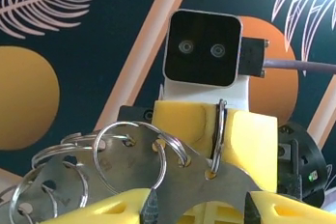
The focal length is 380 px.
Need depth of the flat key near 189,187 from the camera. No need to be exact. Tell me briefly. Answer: Looks like 133 mm.
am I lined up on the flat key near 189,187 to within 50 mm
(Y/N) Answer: Y
